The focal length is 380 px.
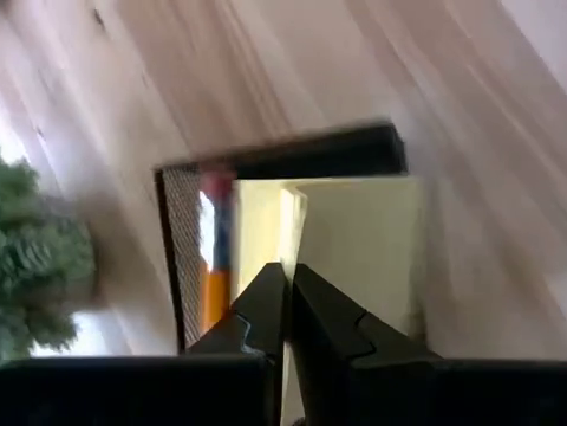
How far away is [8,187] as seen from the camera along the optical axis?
16.4 centimetres

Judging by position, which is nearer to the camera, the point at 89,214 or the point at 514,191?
the point at 514,191

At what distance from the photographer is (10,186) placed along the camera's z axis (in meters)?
0.164

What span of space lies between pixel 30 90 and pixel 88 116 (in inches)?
2.30

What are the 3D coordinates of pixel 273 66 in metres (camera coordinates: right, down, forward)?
(-0.006, -0.076, 0.200)

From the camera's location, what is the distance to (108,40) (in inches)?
9.24

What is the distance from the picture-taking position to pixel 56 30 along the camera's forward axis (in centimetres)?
24.9

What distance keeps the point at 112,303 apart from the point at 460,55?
238 mm

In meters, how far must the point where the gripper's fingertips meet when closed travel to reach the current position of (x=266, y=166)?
0.100

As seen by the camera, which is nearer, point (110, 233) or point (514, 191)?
point (514, 191)

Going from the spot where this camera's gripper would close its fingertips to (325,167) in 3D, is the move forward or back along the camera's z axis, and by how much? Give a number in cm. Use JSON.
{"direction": "forward", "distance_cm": 7.9}

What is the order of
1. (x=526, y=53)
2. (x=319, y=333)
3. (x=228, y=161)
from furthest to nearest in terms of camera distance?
(x=228, y=161), (x=526, y=53), (x=319, y=333)

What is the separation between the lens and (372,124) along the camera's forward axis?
18.5 cm

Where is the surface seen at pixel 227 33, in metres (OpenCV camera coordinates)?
(-0.031, -0.098, 0.208)

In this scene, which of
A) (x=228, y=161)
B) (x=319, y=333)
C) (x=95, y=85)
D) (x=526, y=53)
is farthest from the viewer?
(x=95, y=85)

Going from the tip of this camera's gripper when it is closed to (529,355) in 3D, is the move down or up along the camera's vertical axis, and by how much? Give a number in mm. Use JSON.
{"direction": "down", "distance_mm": 41}

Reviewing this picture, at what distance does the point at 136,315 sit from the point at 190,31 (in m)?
0.174

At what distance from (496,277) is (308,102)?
0.118 m

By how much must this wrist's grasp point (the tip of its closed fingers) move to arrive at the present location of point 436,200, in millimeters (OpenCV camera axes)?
(66, -26, 68)

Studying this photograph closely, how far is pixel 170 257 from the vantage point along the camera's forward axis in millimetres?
223

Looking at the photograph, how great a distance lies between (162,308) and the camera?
0.229 m

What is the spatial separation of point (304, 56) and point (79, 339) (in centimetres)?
23.1

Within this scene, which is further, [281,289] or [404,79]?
[404,79]

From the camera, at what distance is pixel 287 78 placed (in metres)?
0.198

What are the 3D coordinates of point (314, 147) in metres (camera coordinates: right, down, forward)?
(0.015, -0.033, 0.192)

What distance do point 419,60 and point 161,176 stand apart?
15.1cm

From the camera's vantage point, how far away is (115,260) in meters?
0.240
